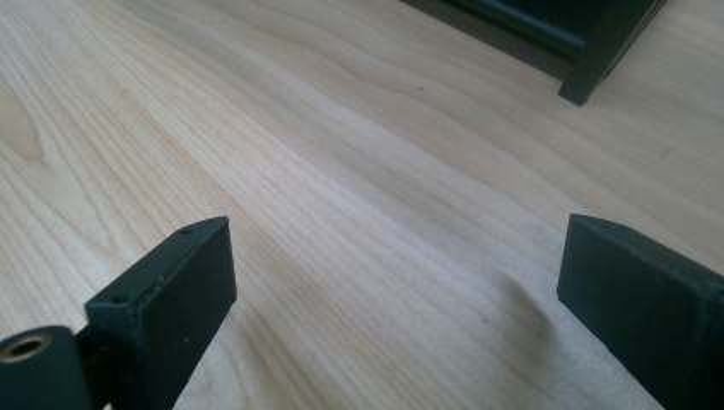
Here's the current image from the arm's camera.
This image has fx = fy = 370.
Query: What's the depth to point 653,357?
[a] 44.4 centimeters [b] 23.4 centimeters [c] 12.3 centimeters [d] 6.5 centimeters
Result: d
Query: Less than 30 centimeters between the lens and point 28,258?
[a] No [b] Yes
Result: b
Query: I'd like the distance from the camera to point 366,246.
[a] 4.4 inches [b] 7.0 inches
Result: a
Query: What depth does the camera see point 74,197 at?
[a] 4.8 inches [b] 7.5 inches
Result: a
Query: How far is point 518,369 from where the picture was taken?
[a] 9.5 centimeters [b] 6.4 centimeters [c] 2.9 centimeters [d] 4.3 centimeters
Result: a
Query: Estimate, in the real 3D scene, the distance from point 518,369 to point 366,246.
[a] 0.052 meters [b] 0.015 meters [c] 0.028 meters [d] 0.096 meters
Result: a
